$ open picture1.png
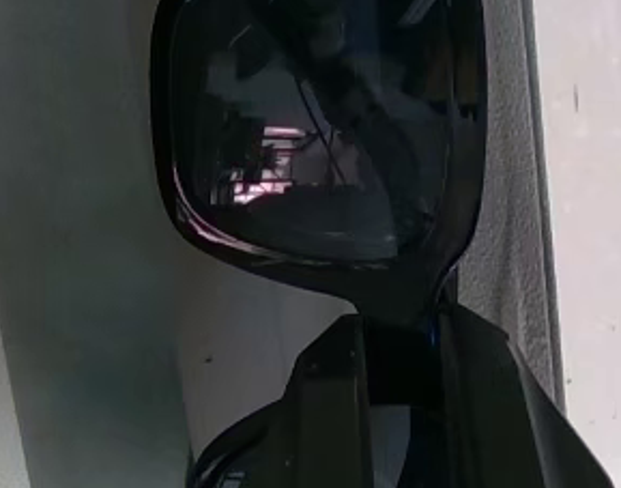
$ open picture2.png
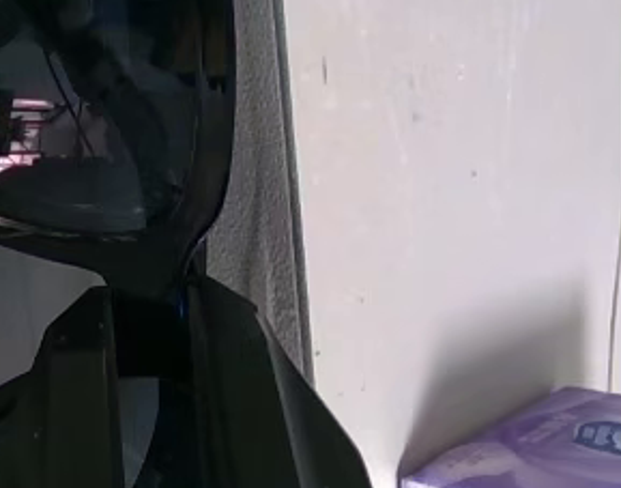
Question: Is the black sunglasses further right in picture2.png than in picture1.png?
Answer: no

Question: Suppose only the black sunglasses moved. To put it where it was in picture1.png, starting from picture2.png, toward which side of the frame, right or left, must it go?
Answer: right

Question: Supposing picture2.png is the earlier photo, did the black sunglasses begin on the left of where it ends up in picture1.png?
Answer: yes

